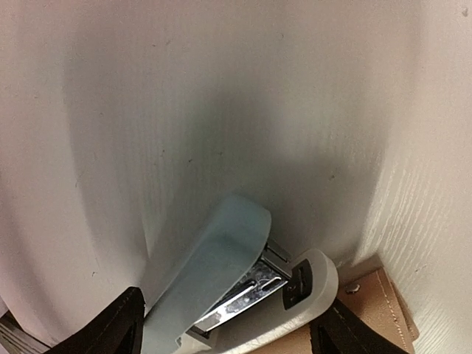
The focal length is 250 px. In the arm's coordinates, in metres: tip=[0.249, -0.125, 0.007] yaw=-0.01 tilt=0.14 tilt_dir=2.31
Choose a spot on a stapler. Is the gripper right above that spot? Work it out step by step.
Stapler: at (221, 273)
Spot straight below the gripper: (230, 299)
Offset right in the picture ~ -0.002 m
Offset up in the picture ~ 0.022 m
Picture right, in the arm's axes = (cos(yaw), sin(yaw)) = (cos(-0.01), sin(-0.01)) = (1.000, -0.010)
Picture up, in the arm's axes = (-sin(yaw), cos(yaw)) = (0.010, 1.000)
Move = offset right * picture right + offset up * picture up = -0.002 * (1.000, -0.010) + 0.022 * (0.010, 1.000) = (-0.002, 0.022) m
Goal = tip + move = (0.249, -0.125) + (-0.002, 0.022) = (0.247, -0.103) m
Length of the move = sqrt((-0.002)**2 + 0.022**2) = 0.022 m
Lined up (within 0.02 m)? 0.022 >= 0.02, so no
